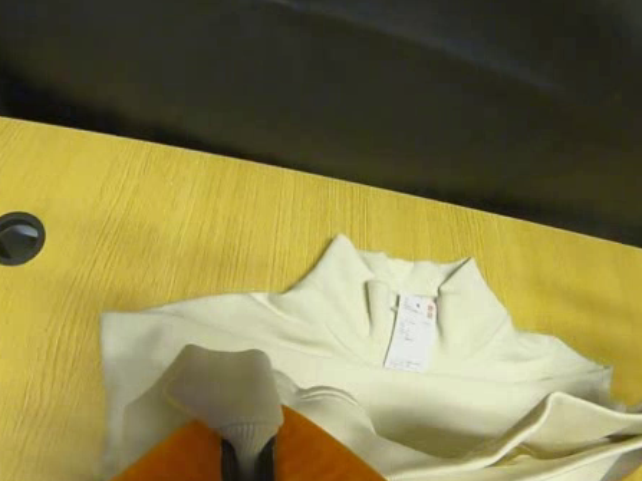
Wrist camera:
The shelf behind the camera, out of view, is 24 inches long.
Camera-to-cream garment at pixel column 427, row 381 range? Somewhere near 32.6 centimetres.
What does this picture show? A cream garment with a white tag at its collar lies on a yellow wood-grain surface, with an orange and black gripper at the bottom edge.
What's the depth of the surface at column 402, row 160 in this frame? Roughly 41.3 centimetres from the viewpoint.
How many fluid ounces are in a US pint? There are 16 fluid ounces in a US pint.
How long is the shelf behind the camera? 24 inches.
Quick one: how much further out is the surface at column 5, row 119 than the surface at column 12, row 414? 11.6 centimetres more distance.
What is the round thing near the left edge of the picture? It is a dark ring-shaped fitting with a hole, set in the surface.
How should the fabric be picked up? Pinch a fold and lift gently.
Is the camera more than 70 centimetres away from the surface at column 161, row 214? Nope.
